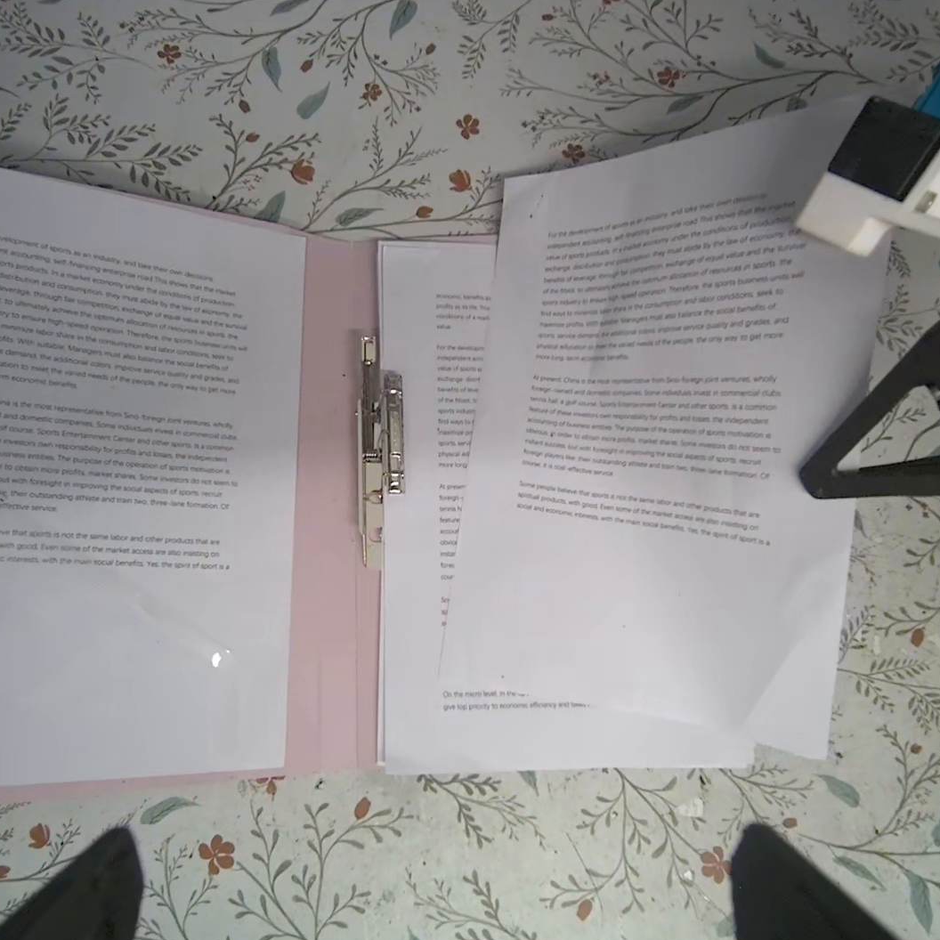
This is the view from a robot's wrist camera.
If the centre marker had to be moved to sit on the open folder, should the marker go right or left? Left.
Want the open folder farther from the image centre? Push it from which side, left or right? Right.
